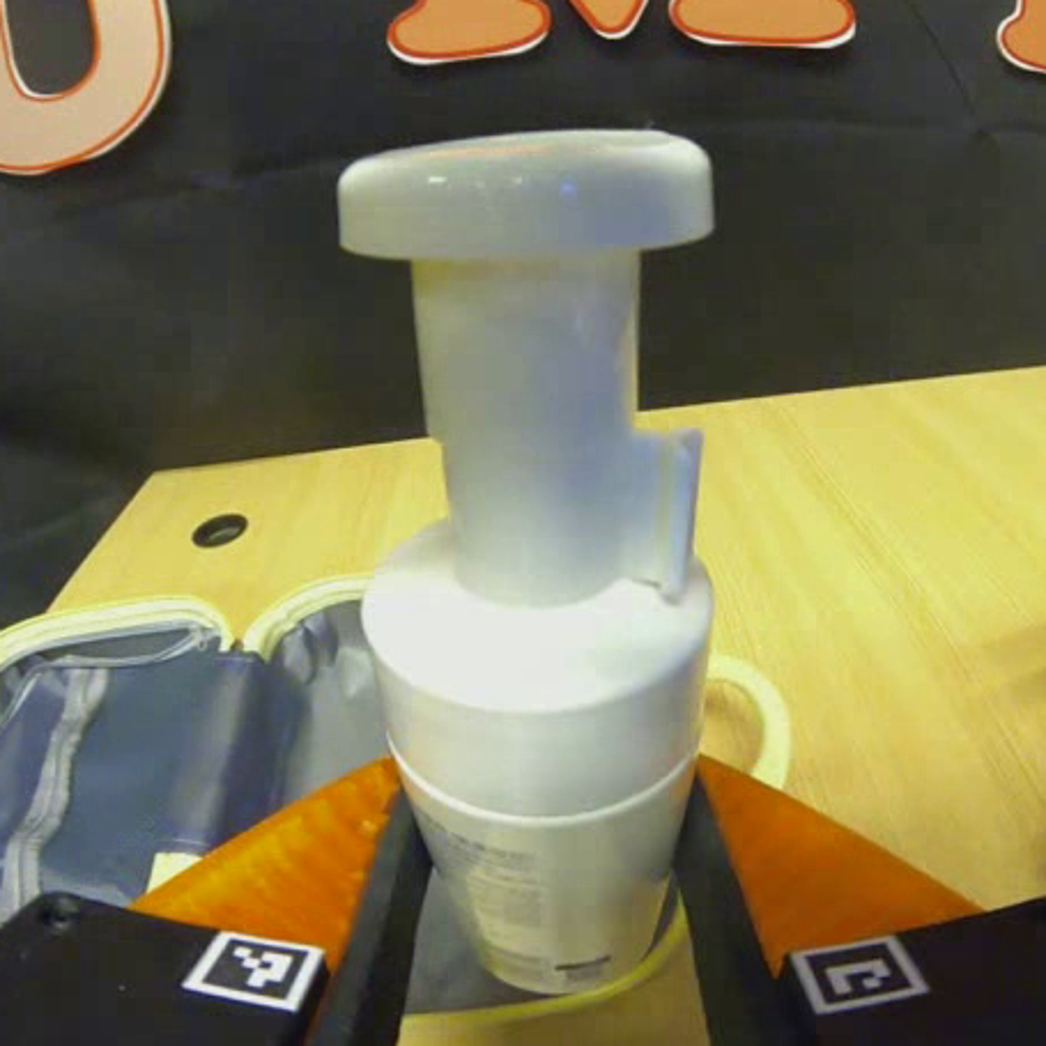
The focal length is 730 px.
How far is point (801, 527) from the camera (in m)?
0.56
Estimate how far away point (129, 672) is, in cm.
41.5
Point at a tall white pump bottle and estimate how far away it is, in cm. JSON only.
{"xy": [543, 598], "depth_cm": 8.6}
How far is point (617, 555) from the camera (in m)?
0.09
